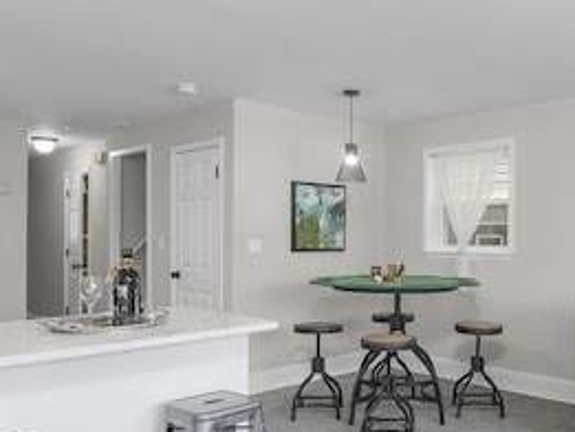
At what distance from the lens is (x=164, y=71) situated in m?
4.44

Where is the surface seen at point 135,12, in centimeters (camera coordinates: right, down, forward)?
(-71, -101, 330)

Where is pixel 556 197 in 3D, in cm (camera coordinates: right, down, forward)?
(216, -15, 460)

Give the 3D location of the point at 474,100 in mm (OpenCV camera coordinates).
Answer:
(1521, -938, 4769)

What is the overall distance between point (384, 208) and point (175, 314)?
331cm

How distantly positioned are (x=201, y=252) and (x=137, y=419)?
9.62 feet

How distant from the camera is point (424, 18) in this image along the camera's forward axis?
3060 mm

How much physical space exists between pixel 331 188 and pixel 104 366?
3387 millimetres

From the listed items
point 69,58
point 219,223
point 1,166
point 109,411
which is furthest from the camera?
point 1,166

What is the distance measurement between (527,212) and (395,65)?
1.83 meters

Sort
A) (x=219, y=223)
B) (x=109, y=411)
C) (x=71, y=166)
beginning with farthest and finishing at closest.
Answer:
(x=71, y=166)
(x=219, y=223)
(x=109, y=411)

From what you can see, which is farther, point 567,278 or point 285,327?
point 285,327

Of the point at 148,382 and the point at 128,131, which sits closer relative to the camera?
the point at 148,382

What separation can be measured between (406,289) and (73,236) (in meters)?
5.32

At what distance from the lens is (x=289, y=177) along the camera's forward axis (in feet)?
18.0

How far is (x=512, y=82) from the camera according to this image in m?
4.17

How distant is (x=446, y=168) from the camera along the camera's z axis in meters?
5.55

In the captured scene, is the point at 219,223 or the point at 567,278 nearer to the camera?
the point at 567,278

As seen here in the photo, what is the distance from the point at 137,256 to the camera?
7.03 m

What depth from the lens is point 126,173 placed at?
23.8 ft

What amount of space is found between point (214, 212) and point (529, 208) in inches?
104

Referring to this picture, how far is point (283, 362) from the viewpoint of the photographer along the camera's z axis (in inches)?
210

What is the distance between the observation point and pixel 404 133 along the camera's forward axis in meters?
5.92
